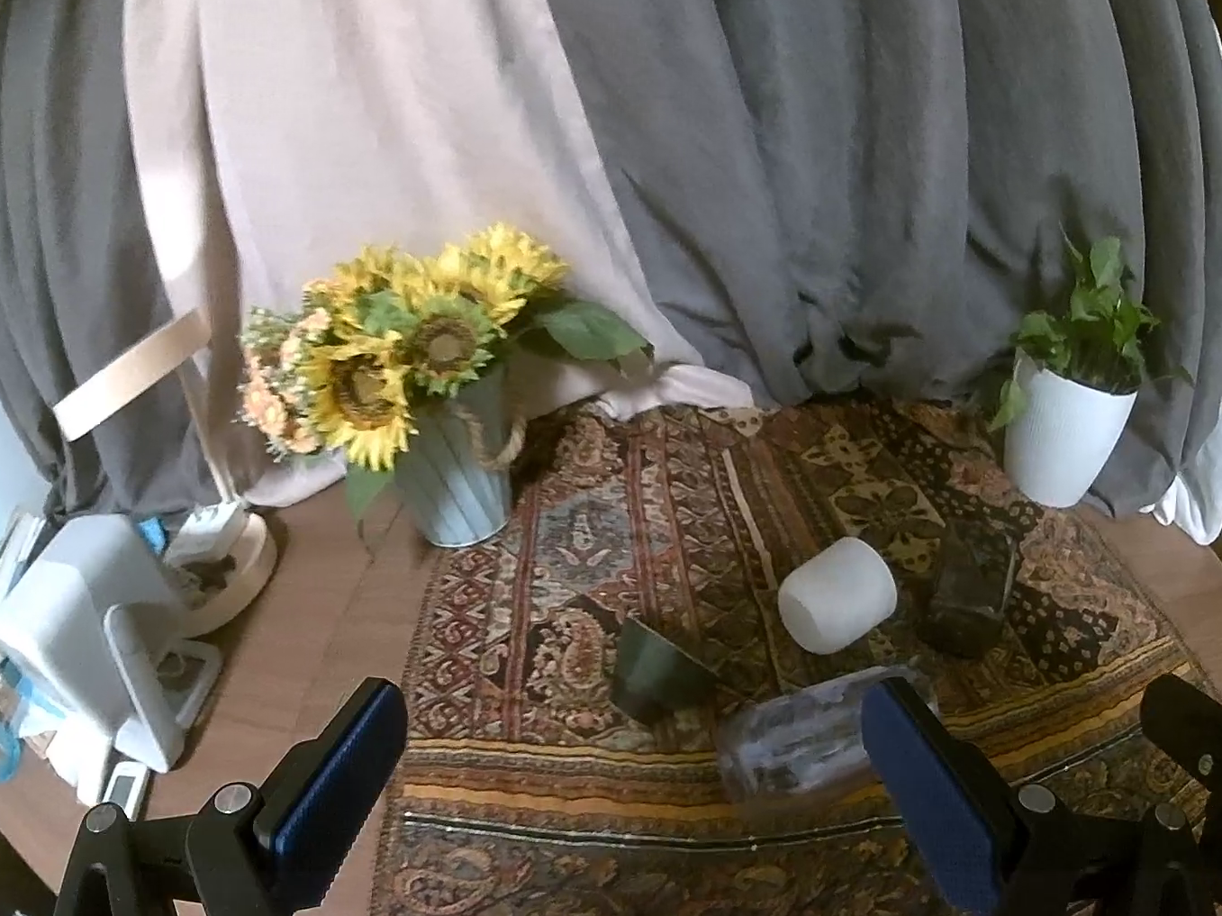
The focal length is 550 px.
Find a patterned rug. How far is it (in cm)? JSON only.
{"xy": [641, 859], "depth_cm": 27.5}
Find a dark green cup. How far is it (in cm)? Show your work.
Pixel: (656, 672)
Edge pixels: (614, 655), (699, 708)
Apparent span = √((699 − 614)² + (708 − 655)²) = 100 px
Real span ≈ 6.3 cm
Depth = focal length × real span / apparent span = 550 × 6.3 / 100 = 34.6 cm
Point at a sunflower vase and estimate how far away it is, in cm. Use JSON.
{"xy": [457, 481], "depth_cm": 45.4}
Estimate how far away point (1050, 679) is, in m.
0.32
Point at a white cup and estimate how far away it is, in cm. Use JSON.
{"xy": [837, 595], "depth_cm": 34.6}
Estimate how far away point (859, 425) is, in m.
0.59
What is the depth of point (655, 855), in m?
0.28
